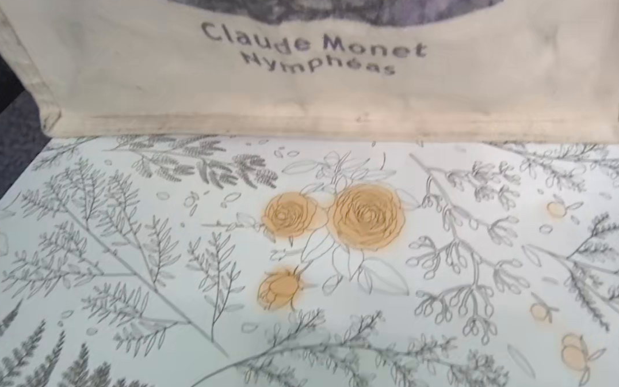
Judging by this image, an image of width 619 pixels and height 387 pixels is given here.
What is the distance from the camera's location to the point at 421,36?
157 millimetres

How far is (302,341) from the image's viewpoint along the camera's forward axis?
0.17m

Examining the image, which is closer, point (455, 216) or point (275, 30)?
point (275, 30)

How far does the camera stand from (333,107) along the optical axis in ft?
0.72

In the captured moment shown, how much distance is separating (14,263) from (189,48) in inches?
5.39

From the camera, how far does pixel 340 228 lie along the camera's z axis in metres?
0.20

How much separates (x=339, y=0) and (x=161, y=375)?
0.16 m

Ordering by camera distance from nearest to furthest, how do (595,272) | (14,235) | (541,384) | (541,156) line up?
1. (541,384)
2. (595,272)
3. (541,156)
4. (14,235)

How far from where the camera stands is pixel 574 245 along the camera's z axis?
17.4 centimetres

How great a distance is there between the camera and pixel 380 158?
0.22 m

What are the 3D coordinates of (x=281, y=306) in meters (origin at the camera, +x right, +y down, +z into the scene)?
(-0.012, 0.048, 0.180)

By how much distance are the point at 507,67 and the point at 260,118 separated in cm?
13.6

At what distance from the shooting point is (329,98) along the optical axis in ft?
0.70

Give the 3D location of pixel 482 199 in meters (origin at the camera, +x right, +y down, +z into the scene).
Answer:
(0.091, 0.003, 0.195)

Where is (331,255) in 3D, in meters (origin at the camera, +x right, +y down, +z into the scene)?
(0.012, 0.028, 0.190)

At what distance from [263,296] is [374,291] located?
0.05m

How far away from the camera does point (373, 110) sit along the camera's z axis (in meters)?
0.22

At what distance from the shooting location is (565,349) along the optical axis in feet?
0.49

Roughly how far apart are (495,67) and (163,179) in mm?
186

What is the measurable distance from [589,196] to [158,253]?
223mm

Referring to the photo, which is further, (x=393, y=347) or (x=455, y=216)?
(x=455, y=216)

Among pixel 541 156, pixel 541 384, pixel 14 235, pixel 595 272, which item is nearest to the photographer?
pixel 541 384
